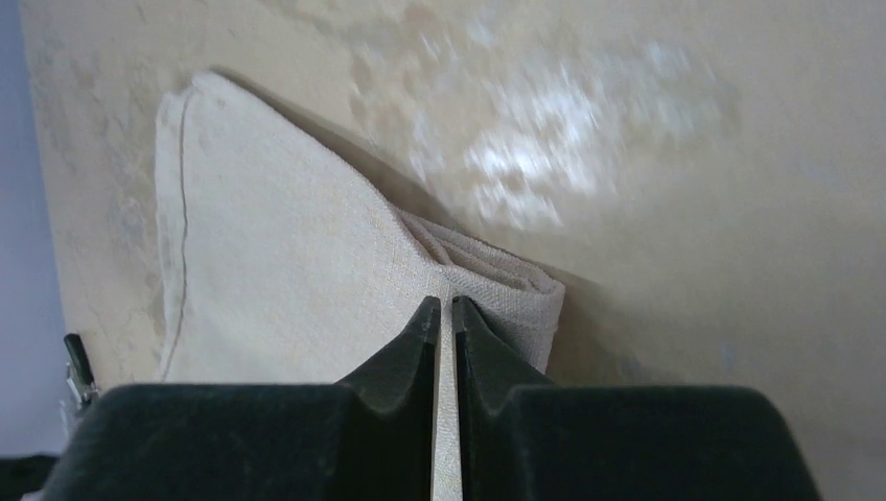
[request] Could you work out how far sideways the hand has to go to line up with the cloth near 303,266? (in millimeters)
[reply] 66 mm left
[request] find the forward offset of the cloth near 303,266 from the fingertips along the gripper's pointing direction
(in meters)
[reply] 0.044 m
